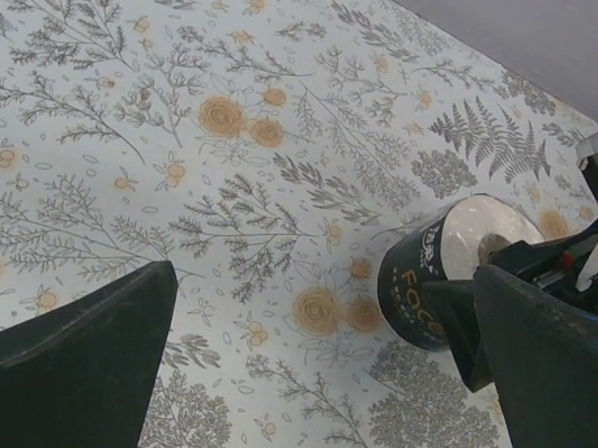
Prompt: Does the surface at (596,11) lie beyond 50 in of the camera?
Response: no

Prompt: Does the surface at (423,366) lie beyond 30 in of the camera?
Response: no

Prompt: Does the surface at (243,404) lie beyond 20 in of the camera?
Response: no

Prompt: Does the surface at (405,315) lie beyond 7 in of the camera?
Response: yes

